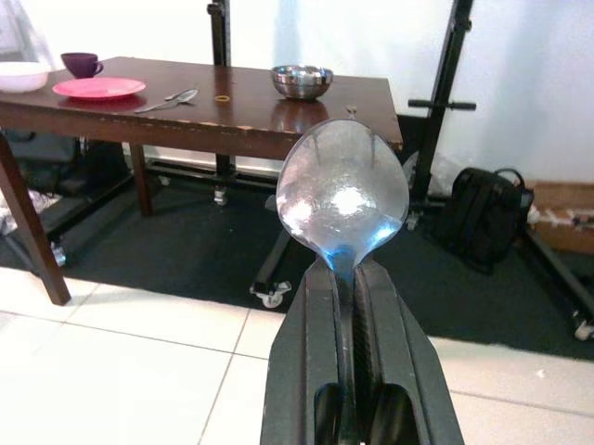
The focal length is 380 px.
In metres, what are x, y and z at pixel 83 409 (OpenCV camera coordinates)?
(-0.504, 0.457, 0.889)

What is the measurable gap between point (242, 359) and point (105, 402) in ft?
1.127

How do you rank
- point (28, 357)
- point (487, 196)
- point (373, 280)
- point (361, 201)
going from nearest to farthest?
point (373, 280) → point (361, 201) → point (28, 357) → point (487, 196)

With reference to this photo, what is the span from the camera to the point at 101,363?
100.4 cm

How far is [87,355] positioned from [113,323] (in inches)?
4.64

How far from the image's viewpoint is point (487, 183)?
132.6 centimetres

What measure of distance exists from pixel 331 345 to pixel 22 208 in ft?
3.664

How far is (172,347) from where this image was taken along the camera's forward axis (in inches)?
41.77

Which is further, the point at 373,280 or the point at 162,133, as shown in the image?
the point at 162,133

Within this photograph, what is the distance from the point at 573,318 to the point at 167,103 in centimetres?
127.7

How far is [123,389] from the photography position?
93.4cm

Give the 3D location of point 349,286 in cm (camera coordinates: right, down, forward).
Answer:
(1.4, 1.7, 9.5)

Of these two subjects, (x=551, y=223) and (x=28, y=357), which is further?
(x=551, y=223)

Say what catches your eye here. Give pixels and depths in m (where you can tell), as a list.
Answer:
- purple cup (82, 65): 0.941 m
- white bowl (21, 76): 0.834 m
- spoon (342, 197): 0.114 m
- counter (277, 125)
- pink plate (99, 87): 0.899 m
- steel bowl (303, 80): 0.910 m

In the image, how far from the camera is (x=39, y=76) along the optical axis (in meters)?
0.853

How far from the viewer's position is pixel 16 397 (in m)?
0.918

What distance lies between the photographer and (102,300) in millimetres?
1202

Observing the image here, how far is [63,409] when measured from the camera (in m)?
0.890
